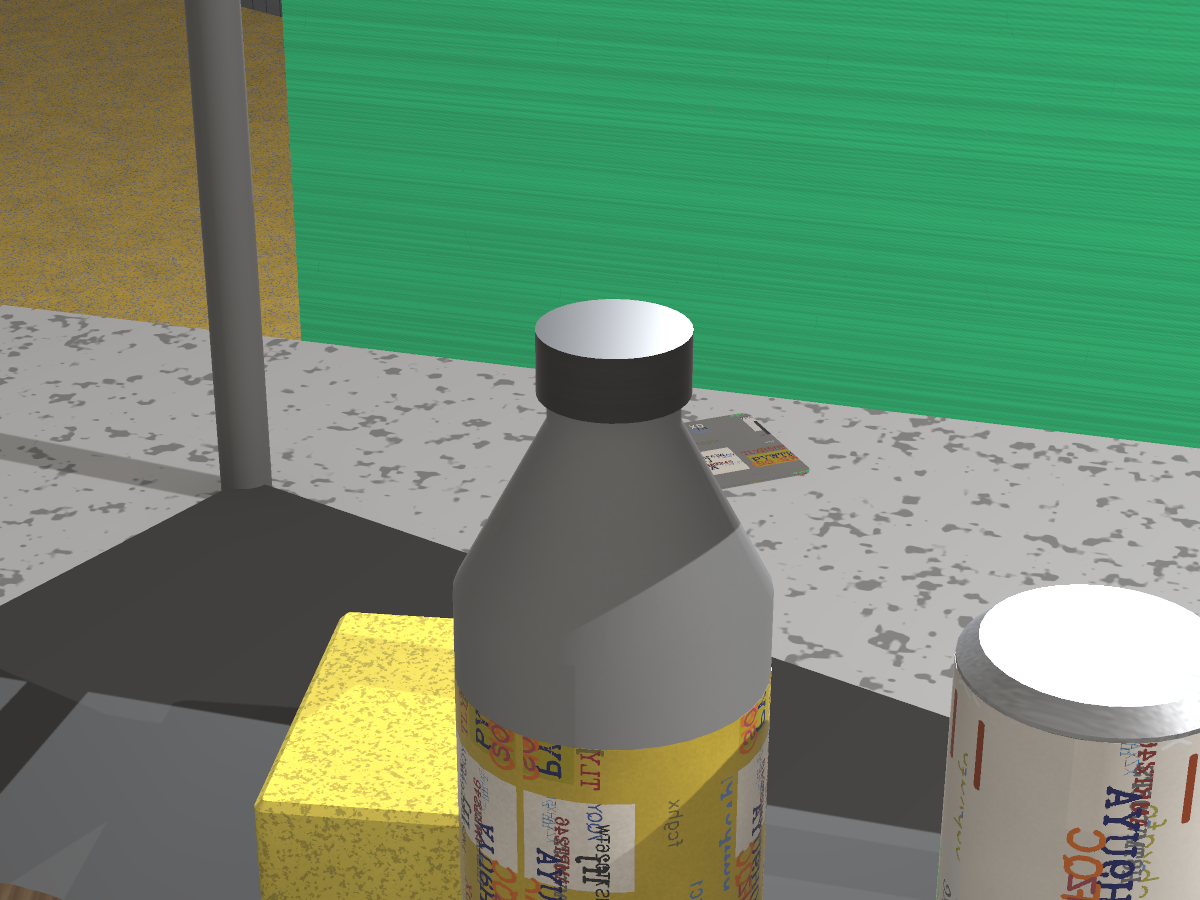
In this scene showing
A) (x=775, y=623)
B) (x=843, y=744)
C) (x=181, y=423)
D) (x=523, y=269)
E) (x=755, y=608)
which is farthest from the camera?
(x=523, y=269)

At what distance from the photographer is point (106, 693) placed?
0.669 metres

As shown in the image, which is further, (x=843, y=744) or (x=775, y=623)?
(x=775, y=623)

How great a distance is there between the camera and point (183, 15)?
179.01 inches

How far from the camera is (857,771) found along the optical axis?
632mm

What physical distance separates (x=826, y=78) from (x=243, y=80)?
47.5cm

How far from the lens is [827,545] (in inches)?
30.15

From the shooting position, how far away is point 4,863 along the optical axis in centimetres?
59.3

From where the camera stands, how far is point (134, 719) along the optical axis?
65.6 centimetres

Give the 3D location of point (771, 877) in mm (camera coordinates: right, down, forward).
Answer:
(43, 108, 588)

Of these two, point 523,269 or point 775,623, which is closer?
point 775,623

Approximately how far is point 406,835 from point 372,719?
0.044 meters

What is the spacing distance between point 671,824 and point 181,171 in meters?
3.337

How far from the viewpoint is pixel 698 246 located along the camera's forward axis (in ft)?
3.954

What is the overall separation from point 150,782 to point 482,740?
200 mm

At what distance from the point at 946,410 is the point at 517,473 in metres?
0.777

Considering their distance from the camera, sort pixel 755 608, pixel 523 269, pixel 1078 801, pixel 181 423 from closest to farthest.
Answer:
pixel 1078 801, pixel 755 608, pixel 181 423, pixel 523 269

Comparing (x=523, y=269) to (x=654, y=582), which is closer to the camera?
(x=654, y=582)

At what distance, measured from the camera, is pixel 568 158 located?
1206 mm

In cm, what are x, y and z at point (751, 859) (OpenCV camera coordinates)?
(3.1, 8.3, 47.3)

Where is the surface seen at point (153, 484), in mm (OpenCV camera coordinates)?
(-155, 12, 806)

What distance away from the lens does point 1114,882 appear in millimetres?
419

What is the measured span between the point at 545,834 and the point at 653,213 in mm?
778
